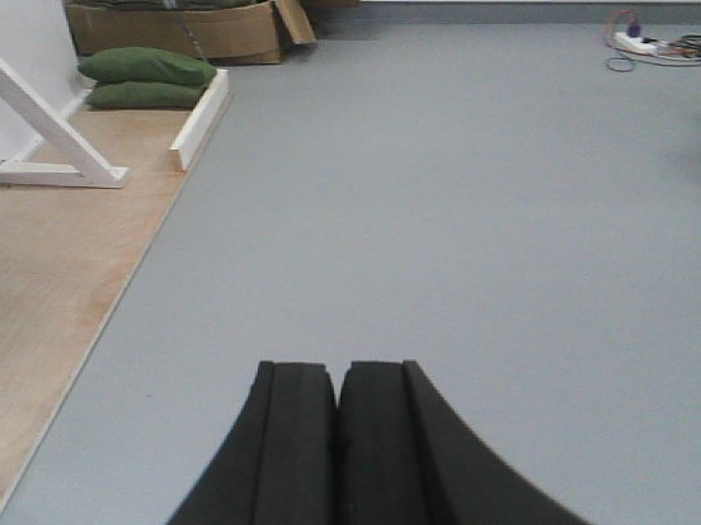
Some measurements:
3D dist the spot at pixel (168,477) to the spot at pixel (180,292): 1.7 ft
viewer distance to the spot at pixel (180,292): 5.0 ft
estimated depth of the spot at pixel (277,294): 5.0 ft
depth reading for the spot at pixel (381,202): 6.0 ft
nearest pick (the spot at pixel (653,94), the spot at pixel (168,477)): The spot at pixel (168,477)
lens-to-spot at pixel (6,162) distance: 6.5 ft
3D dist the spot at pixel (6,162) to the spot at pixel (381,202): 3.9 ft
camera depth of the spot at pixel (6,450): 3.8 ft
